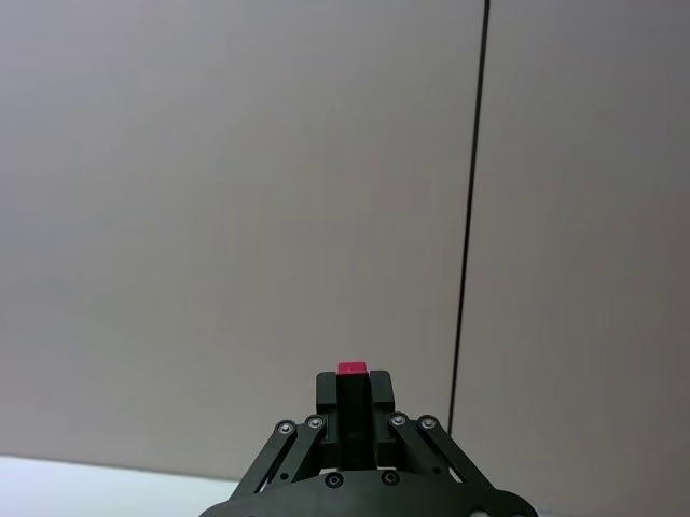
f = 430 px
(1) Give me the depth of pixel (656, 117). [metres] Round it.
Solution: 0.32 m.
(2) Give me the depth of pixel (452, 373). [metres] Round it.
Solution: 0.40 m.
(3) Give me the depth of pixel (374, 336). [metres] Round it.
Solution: 0.40 m.
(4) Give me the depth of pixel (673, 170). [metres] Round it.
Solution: 0.33 m.
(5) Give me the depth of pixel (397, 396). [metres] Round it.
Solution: 0.42 m.
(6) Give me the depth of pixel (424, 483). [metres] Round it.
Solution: 0.10 m.
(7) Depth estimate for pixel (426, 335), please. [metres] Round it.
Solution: 0.40 m.
